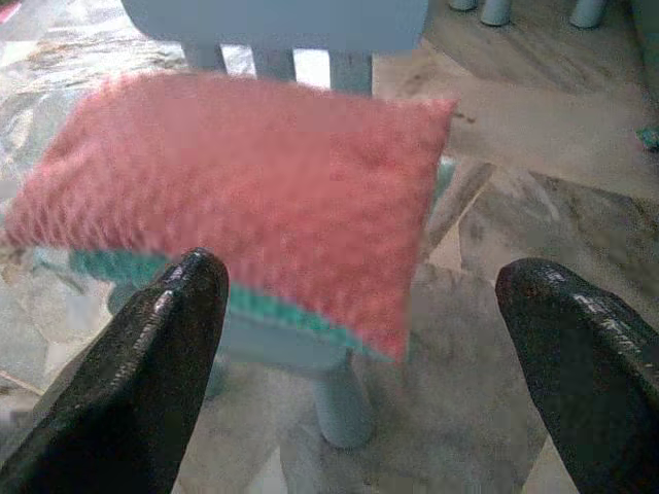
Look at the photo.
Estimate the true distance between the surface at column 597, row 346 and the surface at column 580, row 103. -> ~117.8 cm
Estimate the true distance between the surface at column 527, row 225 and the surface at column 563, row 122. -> ~33.4 cm
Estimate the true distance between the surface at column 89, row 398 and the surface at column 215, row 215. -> ~28.4 cm
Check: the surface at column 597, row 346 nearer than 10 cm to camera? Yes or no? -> yes
